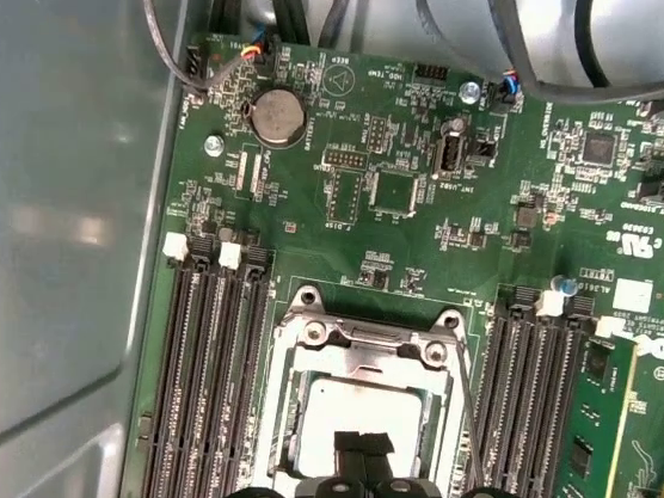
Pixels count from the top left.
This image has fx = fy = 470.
> How far away from the viewer does the cpu cover seen at x=368, y=350 sit?
17.7cm.
> What's the depth to point x=423, y=486?
11.5cm.
> What's the z-distance of point x=59, y=407 from the camera?
13.9cm.
> Give the 3D distance separating the cpu cover seen at x=368, y=350 and point x=588, y=320.
8.1cm.
> Report the depth value at the green motherboard seen at x=398, y=137.
18.3cm.
